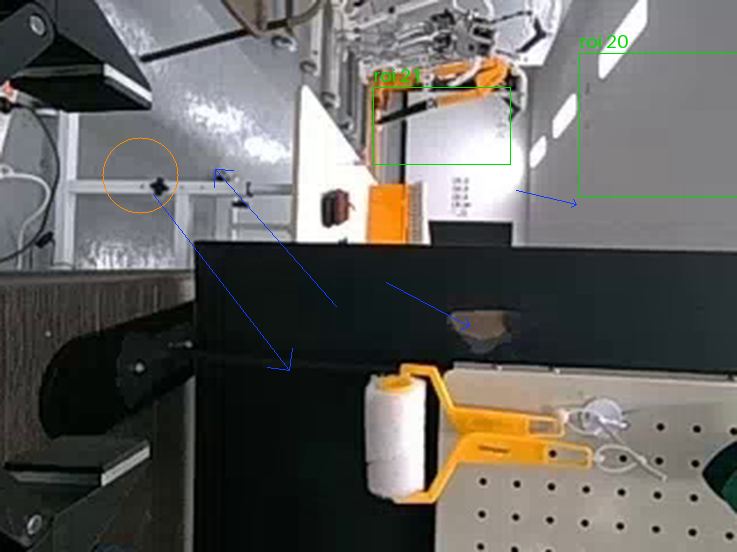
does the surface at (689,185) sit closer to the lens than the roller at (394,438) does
No.

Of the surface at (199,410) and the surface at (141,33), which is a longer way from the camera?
The surface at (141,33).

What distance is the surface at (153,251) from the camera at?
About 1.92 meters.

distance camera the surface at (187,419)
About 0.54 meters.

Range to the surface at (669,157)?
About 2.93 meters.

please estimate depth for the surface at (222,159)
About 2.49 meters.

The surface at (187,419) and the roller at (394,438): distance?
About 0.30 meters.

